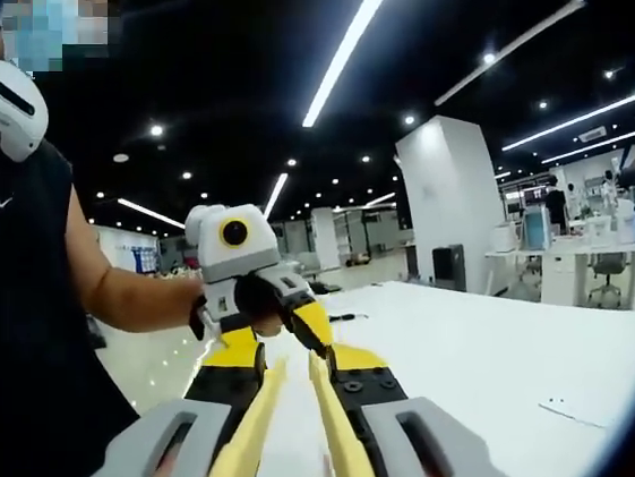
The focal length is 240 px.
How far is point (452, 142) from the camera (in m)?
2.37
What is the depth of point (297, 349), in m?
0.91
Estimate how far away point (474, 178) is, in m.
2.40
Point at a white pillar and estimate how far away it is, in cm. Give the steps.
Position in the image: (323, 224)
Edges: (320, 209), (329, 267)
Size in the image = √((329 − 320)² + (267 − 209)²) = 59 px
True size ≈ 147.9 cm
Depth = focal length × true size ÷ size in the image = 240 × 147.9 ÷ 59 = 601.6 cm
